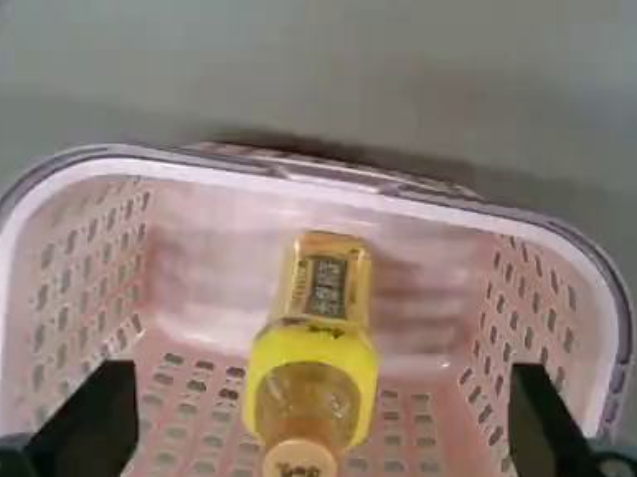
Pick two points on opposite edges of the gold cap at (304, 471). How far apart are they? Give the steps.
Actual size ≈ 2.9 cm
Opposite edges: (263, 471), (337, 471)
Size in pixels = 337 − 263 = 74 px
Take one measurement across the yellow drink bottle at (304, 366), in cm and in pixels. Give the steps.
Actual size ≈ 5.8 cm
Opposite edges: (250, 360), (376, 375)
Size in pixels = √((376 − 250)² + (375 − 360)²) = 127 px
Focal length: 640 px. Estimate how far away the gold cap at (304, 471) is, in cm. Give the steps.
Distance from the camera = focal length × actual size / size in pixels = 640 × 2.9 / 74 = 25.1 cm
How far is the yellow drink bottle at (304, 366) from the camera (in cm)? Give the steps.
Distance from the camera = focal length × actual size / size in pixels = 640 × 5.8 / 127 = 29.2 cm
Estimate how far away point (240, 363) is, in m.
0.462
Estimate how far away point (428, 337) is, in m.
0.472
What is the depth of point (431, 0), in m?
0.430
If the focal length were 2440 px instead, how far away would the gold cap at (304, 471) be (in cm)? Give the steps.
Distance from the camera = focal length × actual size / size in pixels = 2440 × 2.9 / 74 = 95.6 cm
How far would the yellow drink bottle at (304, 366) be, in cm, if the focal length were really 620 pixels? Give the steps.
Distance from the camera = focal length × actual size / size in pixels = 620 × 5.8 / 127 = 28.3 cm
